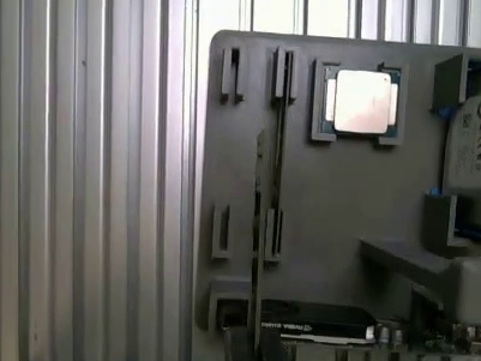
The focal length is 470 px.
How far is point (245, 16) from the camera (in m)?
0.341
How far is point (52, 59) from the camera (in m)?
0.343
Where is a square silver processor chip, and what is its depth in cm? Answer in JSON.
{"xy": [361, 97], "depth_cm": 32.0}
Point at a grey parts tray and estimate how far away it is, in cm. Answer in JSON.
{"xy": [346, 187], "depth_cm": 33.7}
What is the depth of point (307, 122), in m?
0.334
